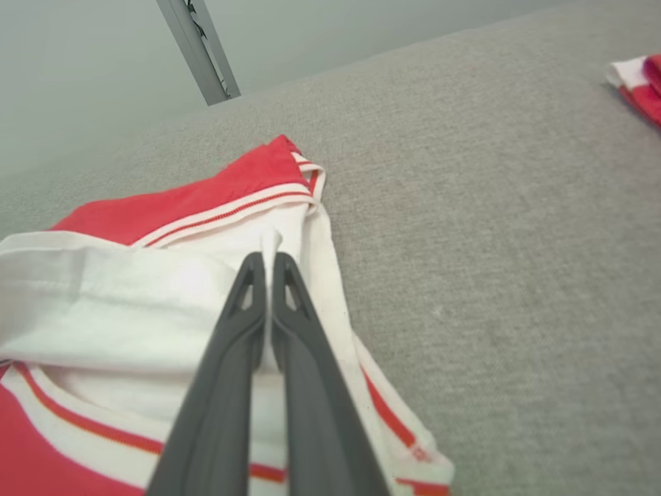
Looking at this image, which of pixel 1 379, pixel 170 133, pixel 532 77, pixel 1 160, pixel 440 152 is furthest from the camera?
pixel 1 160

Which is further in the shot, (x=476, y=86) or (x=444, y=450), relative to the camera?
(x=476, y=86)

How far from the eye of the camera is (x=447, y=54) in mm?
269

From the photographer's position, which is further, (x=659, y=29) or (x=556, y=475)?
(x=659, y=29)

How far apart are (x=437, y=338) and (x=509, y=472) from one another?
39 mm

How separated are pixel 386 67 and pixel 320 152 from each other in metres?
0.119

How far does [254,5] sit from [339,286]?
53.1 centimetres

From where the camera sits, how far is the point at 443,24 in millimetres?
548

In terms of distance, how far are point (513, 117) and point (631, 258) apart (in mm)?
93

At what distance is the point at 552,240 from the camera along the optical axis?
0.140 m

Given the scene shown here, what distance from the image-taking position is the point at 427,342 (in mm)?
124

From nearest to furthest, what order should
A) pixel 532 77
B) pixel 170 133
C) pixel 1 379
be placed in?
pixel 1 379
pixel 532 77
pixel 170 133

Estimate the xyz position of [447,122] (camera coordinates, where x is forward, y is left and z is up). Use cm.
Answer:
(20.2, -6.1, 6.7)

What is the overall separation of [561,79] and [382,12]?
1.343 ft

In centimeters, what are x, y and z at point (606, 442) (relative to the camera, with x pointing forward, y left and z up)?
(10.0, -6.9, -4.9)

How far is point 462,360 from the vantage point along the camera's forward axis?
11.8cm

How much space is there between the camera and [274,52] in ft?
1.819

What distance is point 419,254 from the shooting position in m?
0.147

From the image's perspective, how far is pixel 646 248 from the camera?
0.132m

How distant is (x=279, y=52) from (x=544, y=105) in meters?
0.467

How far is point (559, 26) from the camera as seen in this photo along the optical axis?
26.2 cm

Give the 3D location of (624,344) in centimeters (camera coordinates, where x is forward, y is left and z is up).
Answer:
(11.4, -8.3, -2.7)

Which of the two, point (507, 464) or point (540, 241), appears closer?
point (507, 464)
